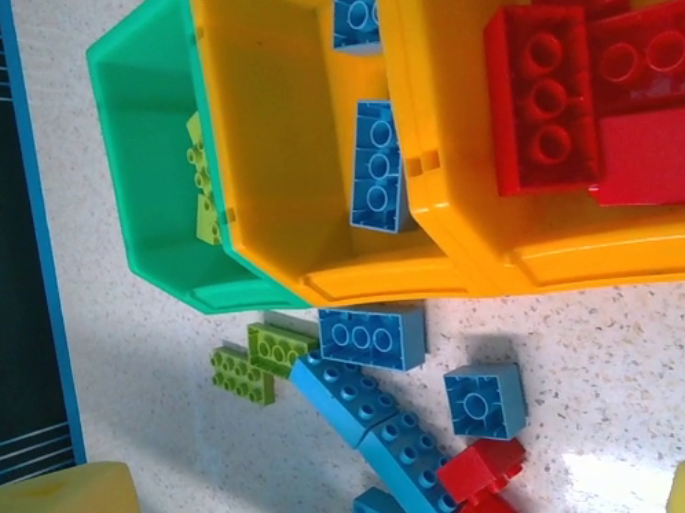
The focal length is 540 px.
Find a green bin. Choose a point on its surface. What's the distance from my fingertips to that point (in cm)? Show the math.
Where the fingertips would meet: pixel (400, 487), depth ≈ 9.3 cm
Green bin: pixel (129, 145), depth ≈ 34.2 cm
Forward = object depth − fingertip depth = 34.2 − 9.3 = 24.9 cm
Right of the fingertips ≈ -17.0 cm
Down from the fingertips ≈ -12.6 cm
Straight-line distance = √(forward² + right² + down²) = √(24.9² + (-17.0)² + (-12.6)²) = 32.7 cm
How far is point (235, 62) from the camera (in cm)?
26.4
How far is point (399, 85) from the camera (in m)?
0.189
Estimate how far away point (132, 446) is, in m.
0.587
